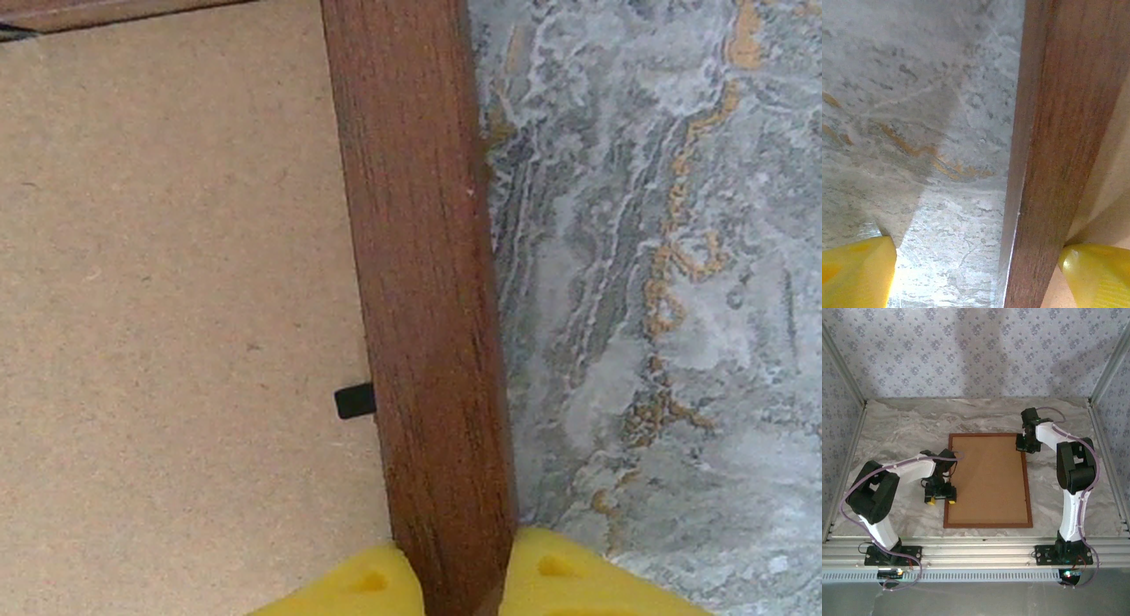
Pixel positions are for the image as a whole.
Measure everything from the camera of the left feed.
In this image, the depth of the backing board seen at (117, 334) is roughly 105 millimeters.
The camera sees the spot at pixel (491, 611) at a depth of 93 millimeters.
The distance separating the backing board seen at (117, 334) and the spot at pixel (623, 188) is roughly 76 millimeters.
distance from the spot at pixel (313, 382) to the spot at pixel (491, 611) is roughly 40 millimeters
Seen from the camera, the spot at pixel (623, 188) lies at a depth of 89 millimeters.
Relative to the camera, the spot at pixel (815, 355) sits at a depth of 88 millimeters.
